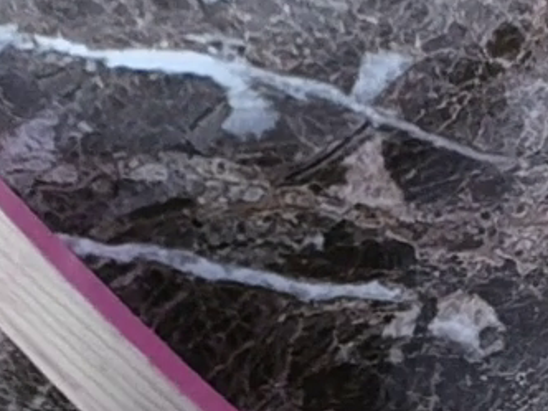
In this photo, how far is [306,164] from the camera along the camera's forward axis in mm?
116

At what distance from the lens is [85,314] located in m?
0.104

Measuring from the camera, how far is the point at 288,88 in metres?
0.119

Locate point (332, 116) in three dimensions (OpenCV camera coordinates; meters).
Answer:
(0.012, -0.019, 0.118)

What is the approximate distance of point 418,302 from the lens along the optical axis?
112 millimetres

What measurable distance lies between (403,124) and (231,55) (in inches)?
1.55

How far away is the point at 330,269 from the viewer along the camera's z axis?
4.45 inches

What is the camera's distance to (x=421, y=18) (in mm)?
121

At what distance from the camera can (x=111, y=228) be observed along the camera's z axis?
11.4cm

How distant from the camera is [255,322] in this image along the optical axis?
111mm

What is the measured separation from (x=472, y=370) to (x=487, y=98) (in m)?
0.060

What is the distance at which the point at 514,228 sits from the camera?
0.377ft

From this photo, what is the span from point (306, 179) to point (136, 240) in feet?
0.121

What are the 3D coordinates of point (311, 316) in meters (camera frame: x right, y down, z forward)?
(0.007, 0.022, 0.112)

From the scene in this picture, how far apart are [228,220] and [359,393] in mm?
44

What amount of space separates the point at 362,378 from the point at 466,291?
0.094 feet

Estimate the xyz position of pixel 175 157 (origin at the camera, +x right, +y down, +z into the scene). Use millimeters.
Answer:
(-20, -10, 116)

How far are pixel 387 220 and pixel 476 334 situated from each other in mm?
31
